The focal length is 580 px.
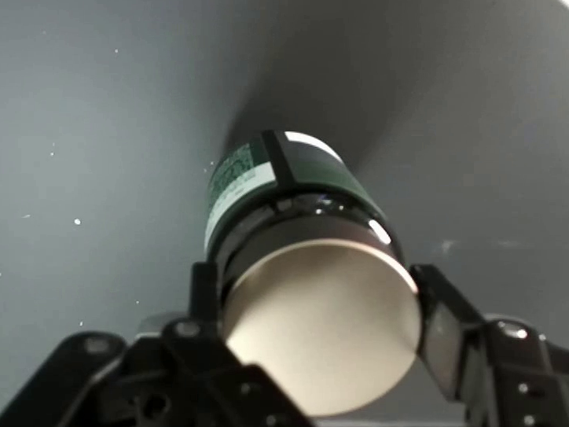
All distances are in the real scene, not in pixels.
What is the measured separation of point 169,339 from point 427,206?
217 millimetres

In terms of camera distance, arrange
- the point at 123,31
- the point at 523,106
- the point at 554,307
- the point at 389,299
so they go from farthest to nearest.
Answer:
the point at 554,307 > the point at 523,106 > the point at 123,31 > the point at 389,299

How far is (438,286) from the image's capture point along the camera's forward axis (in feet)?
0.506

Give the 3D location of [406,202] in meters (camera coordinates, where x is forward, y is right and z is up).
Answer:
(0.306, 0.062, 0.005)

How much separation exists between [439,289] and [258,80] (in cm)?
15.4

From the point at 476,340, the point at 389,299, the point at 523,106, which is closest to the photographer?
the point at 476,340

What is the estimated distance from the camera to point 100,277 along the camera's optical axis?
0.971ft

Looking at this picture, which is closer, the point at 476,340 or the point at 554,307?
the point at 476,340

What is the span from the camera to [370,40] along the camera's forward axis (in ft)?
0.899

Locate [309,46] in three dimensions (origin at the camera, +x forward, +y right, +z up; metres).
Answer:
(0.270, 0.011, 0.077)

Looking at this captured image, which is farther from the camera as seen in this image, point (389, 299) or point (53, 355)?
point (389, 299)

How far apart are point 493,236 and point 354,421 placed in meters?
0.138

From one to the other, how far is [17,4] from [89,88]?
0.046 m

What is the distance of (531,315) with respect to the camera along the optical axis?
13.52 inches

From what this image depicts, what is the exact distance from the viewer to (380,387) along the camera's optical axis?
0.164 m

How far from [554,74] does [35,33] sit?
0.793 ft

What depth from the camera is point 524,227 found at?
0.322m

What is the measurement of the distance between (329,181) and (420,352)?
0.058m

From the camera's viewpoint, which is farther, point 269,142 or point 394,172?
point 394,172

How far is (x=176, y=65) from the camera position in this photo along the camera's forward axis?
0.866ft

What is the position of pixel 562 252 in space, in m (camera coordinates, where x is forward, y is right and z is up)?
(0.331, 0.148, -0.022)

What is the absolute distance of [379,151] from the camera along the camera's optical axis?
0.965 feet

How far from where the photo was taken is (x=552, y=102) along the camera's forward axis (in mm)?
298
